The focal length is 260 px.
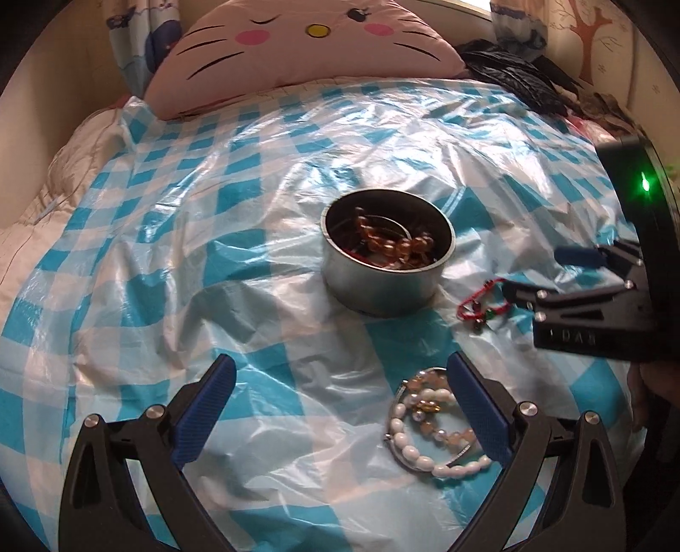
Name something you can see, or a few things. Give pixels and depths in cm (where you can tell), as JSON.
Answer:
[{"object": "red cord bracelet", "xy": [480, 302]}, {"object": "pink cat-face pillow", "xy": [298, 47]}, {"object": "black plastic bag", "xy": [514, 81]}, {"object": "round metal tin", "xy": [378, 289], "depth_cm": 16.4}, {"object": "checked plastic sheet", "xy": [191, 238], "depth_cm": 22.7}]

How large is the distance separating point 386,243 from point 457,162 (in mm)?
190

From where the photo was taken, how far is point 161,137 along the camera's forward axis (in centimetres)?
48.1

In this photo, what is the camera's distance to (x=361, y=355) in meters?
0.162

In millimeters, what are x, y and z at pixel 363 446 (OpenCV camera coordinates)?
(12, 88, 123)

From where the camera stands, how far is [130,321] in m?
0.181

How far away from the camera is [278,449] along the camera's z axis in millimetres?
112

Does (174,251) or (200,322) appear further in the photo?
(174,251)

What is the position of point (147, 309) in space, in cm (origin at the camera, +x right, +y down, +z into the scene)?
(-17.7, 2.3, 19.1)

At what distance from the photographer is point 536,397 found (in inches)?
4.70

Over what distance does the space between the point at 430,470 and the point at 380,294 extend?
112mm

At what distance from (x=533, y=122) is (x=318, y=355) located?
81.4 cm

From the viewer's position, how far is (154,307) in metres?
0.193

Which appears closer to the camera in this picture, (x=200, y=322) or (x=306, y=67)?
(x=200, y=322)

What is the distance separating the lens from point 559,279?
0.193m

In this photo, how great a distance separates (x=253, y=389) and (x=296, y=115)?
0.567m

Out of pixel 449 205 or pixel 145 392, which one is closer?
pixel 145 392

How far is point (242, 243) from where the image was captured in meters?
0.210
